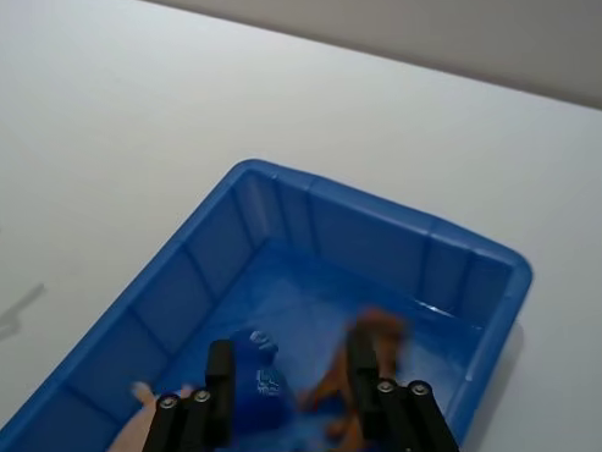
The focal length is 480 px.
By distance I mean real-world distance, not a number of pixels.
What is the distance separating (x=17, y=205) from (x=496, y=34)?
43.5cm

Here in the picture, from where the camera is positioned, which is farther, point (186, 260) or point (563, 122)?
point (563, 122)

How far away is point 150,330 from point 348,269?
0.432 ft

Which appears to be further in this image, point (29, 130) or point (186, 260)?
point (29, 130)

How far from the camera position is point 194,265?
0.286 m

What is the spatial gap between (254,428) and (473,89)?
0.328 m

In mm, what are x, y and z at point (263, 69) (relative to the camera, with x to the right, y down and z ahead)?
(-38, -156, 480)

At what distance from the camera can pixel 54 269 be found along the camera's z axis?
1.197ft

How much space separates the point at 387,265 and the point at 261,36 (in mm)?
330

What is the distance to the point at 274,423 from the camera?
266mm

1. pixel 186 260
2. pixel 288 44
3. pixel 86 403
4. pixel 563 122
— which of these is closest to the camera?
pixel 86 403

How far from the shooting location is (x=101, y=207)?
15.77 inches

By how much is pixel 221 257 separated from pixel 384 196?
13.5 cm

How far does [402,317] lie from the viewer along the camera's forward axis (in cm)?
29.9

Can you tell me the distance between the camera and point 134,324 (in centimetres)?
25.8

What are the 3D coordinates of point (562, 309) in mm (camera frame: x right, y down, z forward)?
(157, 50, 294)

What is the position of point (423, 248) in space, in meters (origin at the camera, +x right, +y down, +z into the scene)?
(0.066, 0.012, 0.264)

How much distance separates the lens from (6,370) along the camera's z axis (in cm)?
31.3

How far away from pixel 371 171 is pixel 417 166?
35 millimetres

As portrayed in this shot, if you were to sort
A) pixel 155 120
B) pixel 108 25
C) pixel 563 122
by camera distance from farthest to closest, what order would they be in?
pixel 108 25
pixel 155 120
pixel 563 122

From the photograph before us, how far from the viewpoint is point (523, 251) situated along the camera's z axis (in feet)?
1.058

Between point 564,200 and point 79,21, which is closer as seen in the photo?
point 564,200

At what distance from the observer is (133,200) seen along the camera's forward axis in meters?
0.401
